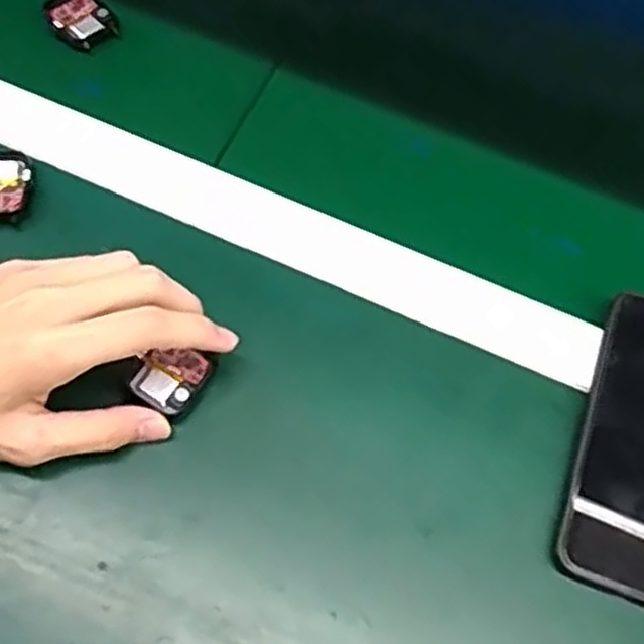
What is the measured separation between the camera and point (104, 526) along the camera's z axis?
1.283 ft

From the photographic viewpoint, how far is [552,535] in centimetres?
40.4

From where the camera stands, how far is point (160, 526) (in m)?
0.393

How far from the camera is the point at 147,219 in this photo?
0.469 metres

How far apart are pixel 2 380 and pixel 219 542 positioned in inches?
5.02

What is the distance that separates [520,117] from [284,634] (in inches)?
42.76

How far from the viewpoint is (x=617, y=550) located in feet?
1.310

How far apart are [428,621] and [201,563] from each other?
11.1 centimetres

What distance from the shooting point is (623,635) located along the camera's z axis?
0.390m

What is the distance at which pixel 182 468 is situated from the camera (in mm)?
408

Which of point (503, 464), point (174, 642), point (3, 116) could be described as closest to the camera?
point (174, 642)

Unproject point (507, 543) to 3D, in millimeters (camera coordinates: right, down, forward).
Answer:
(91, 109, 400)

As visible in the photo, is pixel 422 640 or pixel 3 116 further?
pixel 3 116

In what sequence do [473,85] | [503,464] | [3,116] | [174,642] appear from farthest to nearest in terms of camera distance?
[473,85], [3,116], [503,464], [174,642]

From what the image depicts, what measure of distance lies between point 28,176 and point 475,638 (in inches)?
13.55

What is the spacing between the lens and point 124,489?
1.311ft

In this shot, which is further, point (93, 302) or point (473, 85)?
point (473, 85)

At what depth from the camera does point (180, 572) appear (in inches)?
15.12

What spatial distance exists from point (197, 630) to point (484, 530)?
0.146 meters

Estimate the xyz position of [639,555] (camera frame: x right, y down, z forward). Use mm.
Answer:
(155, 114, 399)

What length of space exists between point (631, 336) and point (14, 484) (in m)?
0.330

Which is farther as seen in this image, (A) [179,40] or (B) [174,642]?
(A) [179,40]

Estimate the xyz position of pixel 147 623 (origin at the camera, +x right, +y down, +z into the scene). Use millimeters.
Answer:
(-81, 140, 374)
